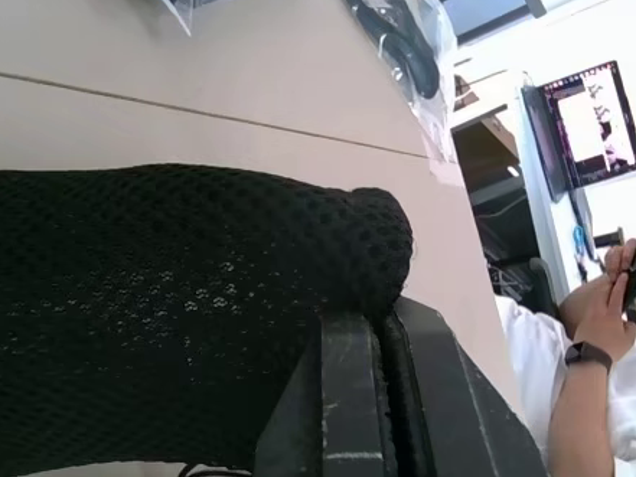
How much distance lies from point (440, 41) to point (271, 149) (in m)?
0.386

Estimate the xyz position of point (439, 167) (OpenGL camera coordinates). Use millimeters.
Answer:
(125, 72, -591)

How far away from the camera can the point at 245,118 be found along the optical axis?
0.311m

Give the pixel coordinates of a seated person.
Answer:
[635,398]

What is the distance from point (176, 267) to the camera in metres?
0.106

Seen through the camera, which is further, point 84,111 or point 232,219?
point 84,111

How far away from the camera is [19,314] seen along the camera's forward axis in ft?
0.389

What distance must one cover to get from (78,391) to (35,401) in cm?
1.3

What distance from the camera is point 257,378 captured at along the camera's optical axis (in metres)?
0.103

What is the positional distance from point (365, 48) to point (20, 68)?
350 millimetres

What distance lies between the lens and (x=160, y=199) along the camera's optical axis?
0.375ft

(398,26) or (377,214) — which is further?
(398,26)

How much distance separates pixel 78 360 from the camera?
0.115m

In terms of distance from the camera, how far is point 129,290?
11.0cm

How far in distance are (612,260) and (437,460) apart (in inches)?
37.14

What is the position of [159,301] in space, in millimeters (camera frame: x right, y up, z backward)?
(-30, -12, -106)

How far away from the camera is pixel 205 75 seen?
0.292 m

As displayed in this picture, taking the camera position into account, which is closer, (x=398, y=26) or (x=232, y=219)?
(x=232, y=219)
